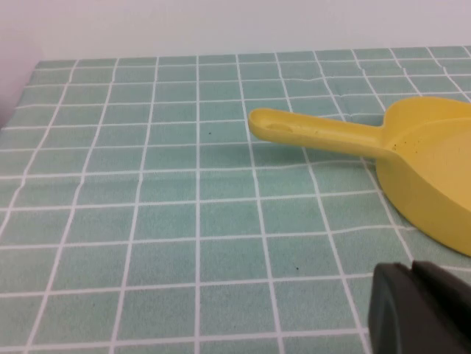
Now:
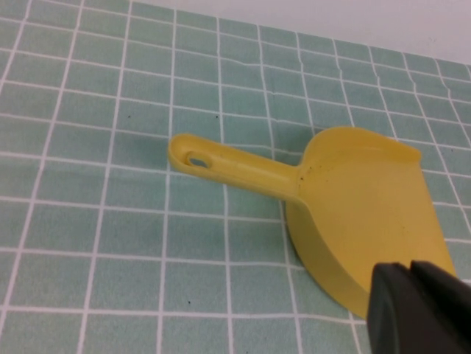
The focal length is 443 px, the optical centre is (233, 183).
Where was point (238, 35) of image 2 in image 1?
[297, 61]
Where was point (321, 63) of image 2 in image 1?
[383, 67]
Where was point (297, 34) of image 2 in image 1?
[353, 50]
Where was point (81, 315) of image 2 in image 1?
[193, 287]
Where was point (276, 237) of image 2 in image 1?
[374, 205]
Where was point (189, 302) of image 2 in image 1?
[297, 268]
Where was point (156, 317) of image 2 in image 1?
[267, 283]
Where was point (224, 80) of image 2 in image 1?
[290, 94]
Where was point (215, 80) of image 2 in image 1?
[283, 96]
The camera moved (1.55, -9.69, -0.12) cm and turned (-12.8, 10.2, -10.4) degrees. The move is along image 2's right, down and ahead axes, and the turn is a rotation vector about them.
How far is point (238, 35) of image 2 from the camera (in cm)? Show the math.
Same point in image 1: (297, 61)
Lens distortion: small
Without the rotation = (297, 61) rotated by (12.8, -10.2, 10.4) degrees = (252, -43)
Parallax in y = -43 - 35 = -78 px
Pixels from centre = -43 - 183 = -226 px
Depth = (focal length * move down - pixels from centre * move ahead) / parallax = (443 * (-9.69) - (-226) * (-0.12)) / (-78) = (-4292.67 - 27.12) / (-78) = -4319.79 / (-78) = 55.4 cm
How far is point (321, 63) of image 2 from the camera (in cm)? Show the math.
Same point in image 1: (383, 67)
Lens distortion: small
Without the rotation = (383, 67) rotated by (12.8, -10.2, 10.4) degrees = (336, -14)
Parallax in y = -14 - 63 = -77 px
Pixels from centre = -14 - 183 = -197 px
Depth = (focal length * move down - pixels from centre * move ahead) / parallax = (443 * (-9.69) - (-197) * (-0.12)) / (-77) = (-4292.67 - 23.64) / (-77) = -4316.31 / (-77) = 56.1 cm
